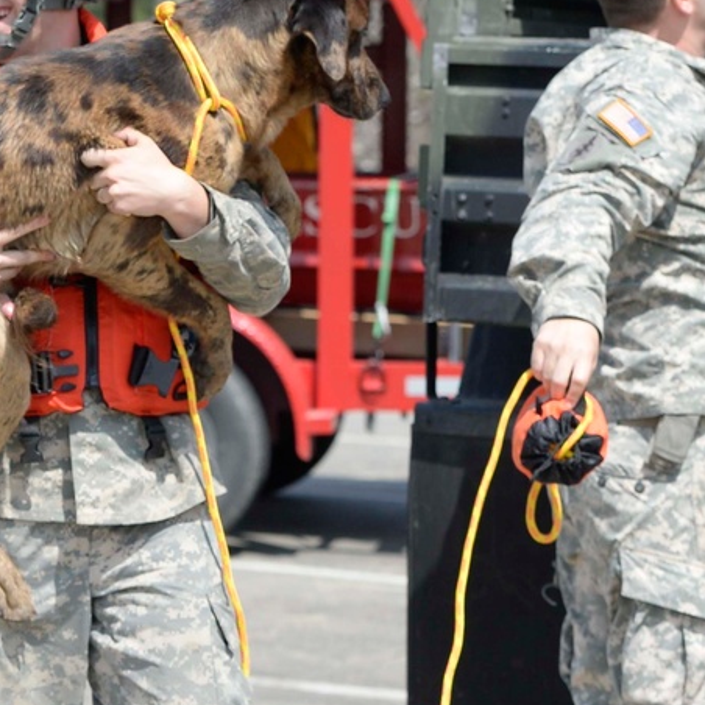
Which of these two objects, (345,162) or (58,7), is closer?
(58,7)

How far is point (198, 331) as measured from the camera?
146 inches

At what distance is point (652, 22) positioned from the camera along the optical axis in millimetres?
4189

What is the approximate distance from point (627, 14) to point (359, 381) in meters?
5.33

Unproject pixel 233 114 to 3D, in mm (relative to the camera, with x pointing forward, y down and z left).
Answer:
(3660, -340, 171)

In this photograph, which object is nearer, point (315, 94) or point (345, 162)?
point (315, 94)

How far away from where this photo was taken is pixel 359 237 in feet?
31.7

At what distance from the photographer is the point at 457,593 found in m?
4.27

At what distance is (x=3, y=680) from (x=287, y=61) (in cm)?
98

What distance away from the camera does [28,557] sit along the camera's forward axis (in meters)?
3.60

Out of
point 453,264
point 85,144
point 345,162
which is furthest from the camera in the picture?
point 345,162

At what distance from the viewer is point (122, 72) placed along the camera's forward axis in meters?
3.60

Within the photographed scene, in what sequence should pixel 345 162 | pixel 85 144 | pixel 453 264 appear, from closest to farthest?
pixel 85 144
pixel 453 264
pixel 345 162

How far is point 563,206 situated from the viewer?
3.94 meters

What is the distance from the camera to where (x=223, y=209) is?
3.57 metres

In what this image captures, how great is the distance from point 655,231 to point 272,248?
0.73m

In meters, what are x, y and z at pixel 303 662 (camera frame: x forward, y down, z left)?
(7.86, 0.95, 0.15)

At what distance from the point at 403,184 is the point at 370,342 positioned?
2.04ft

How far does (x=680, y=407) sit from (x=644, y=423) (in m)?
0.07

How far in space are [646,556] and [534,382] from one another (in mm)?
657

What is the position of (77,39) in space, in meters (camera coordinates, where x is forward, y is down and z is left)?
(3.82, -0.47, 0.41)

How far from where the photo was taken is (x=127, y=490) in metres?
3.60

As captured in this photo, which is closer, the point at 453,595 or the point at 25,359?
the point at 25,359
